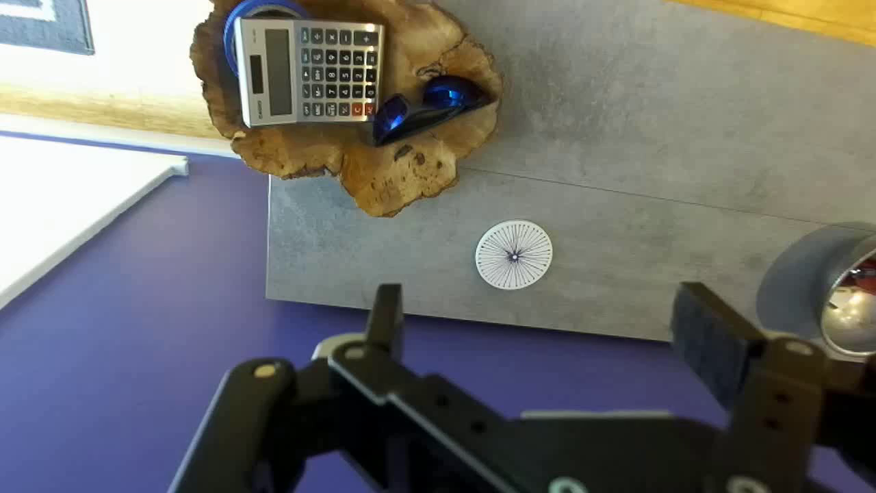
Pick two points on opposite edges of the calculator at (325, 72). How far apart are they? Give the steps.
Actual size ≈ 14.2 cm
Edges: (238, 72), (380, 72)
Size in pixels = 380 − 238 = 142 px
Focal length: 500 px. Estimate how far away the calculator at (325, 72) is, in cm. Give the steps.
Distance from the camera = focal length × actual size ÷ size in pixels = 500 × 14.2 ÷ 142 = 50.0 cm
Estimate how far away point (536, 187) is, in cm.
64.8
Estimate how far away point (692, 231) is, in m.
0.70
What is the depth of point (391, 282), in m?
0.69
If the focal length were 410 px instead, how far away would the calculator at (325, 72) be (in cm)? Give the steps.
Distance from the camera = focal length × actual size ÷ size in pixels = 410 × 14.2 ÷ 142 = 41.0 cm
